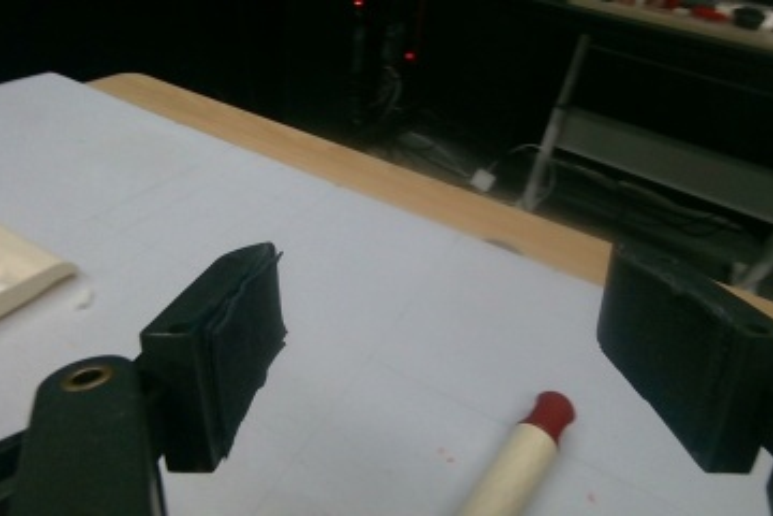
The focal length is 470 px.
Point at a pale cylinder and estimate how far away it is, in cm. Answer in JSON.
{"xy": [503, 491], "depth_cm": 20.3}
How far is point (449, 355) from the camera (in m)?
0.286
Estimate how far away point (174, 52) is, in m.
1.326
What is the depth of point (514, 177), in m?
1.764
